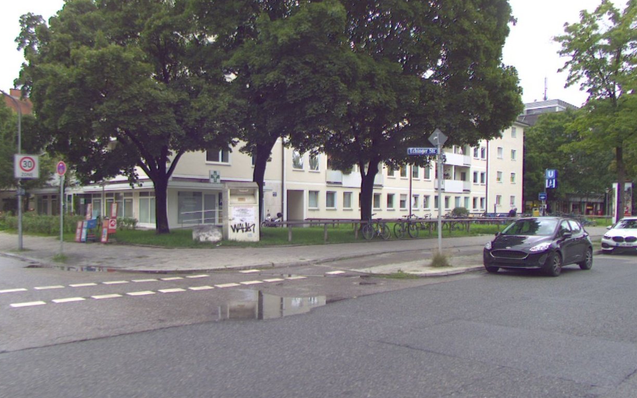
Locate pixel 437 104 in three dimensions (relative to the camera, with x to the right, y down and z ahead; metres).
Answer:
(4.31, -3.35, 20.09)

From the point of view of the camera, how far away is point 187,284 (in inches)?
419

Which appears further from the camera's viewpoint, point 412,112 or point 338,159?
point 338,159

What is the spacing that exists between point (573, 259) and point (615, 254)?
7.52 m

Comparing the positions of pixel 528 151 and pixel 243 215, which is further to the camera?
pixel 528 151

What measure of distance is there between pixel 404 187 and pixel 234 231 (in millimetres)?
35303

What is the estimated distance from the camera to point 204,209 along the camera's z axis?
110 feet

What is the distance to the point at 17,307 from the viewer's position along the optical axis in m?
7.43

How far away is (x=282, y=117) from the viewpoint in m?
17.8

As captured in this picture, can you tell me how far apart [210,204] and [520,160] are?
169 ft

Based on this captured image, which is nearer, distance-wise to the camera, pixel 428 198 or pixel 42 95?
pixel 42 95

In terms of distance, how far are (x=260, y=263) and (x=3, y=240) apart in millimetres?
14679

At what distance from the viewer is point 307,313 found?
4102 cm

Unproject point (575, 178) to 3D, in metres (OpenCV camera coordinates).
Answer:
(35.41, -2.73, 78.34)

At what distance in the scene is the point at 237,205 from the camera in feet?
60.4

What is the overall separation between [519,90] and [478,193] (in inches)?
1709

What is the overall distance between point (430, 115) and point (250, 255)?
910cm

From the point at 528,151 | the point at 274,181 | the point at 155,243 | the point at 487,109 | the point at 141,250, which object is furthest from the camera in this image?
the point at 528,151

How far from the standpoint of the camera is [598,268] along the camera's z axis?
15.1 metres

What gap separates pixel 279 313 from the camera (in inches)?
1525

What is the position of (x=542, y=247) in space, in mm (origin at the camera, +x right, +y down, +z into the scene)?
(5349, 1148, 13373)

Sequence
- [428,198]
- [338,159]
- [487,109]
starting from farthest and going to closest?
1. [428,198]
2. [338,159]
3. [487,109]

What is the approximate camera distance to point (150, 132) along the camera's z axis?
52.9 feet
